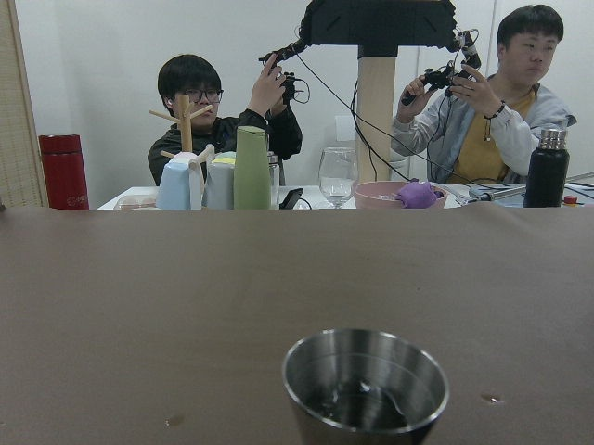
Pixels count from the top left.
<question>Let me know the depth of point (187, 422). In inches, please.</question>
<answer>Roughly 10.4 in</answer>
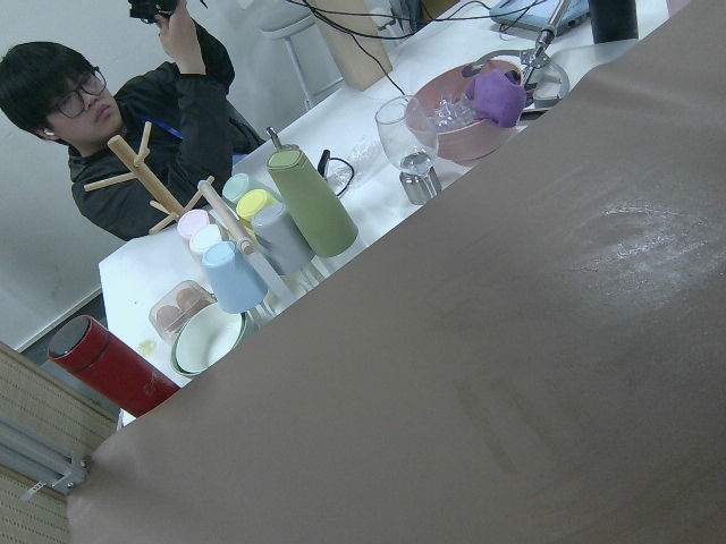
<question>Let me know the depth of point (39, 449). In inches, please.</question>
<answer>Roughly 22.8 in</answer>
